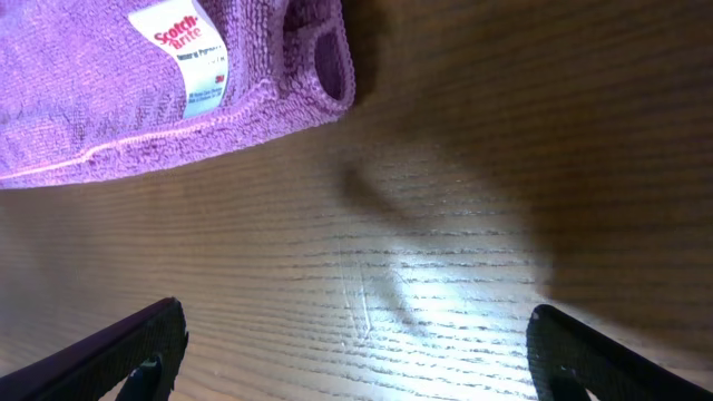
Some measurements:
For a student exercise: find the displacement, in the gripper frame, from the fingertips to the white label. In inches, please. A rough figure will do. Reply in plain English.
To land the fingertips on the white label, translate the gripper 2 in to the left, 3 in up and 2 in forward.

Is the gripper to the left of the purple cloth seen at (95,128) in the image? True or false?
False

How much approach distance remains between the fingertips and the purple cloth? In inches, please. A rough figure will do. Reply in plain English.
The fingertips would draw level with the purple cloth after a forward move of 3 in.

